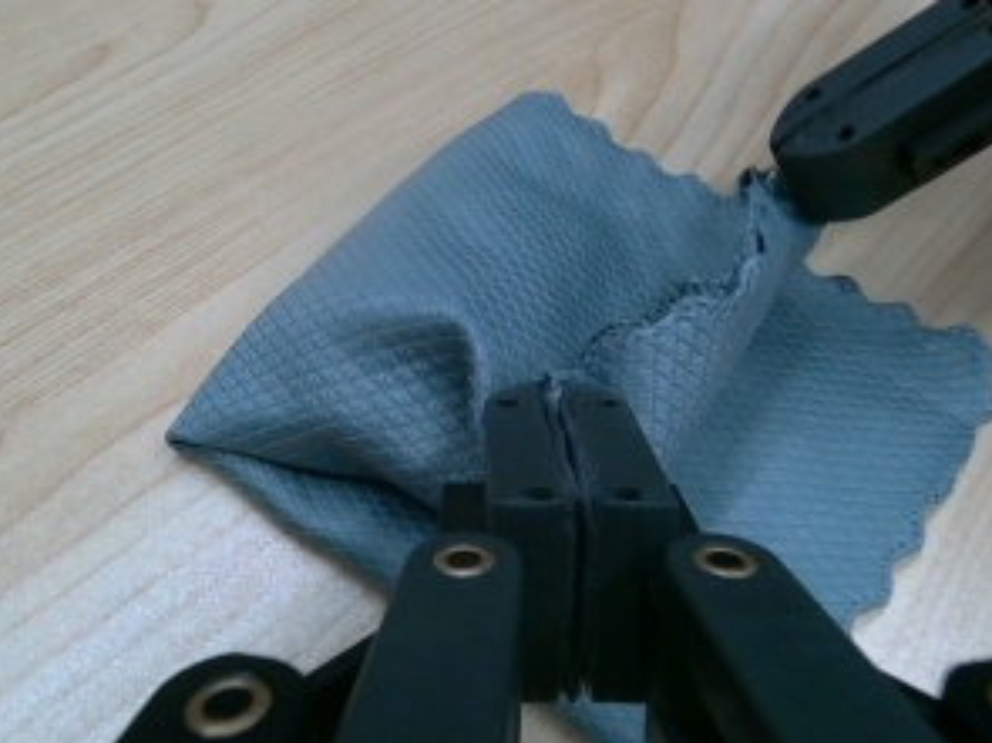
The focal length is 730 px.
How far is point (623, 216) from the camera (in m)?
0.17
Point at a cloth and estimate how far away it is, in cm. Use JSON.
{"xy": [549, 260], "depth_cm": 14.5}
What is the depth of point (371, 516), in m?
0.12
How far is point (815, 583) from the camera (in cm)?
13.2
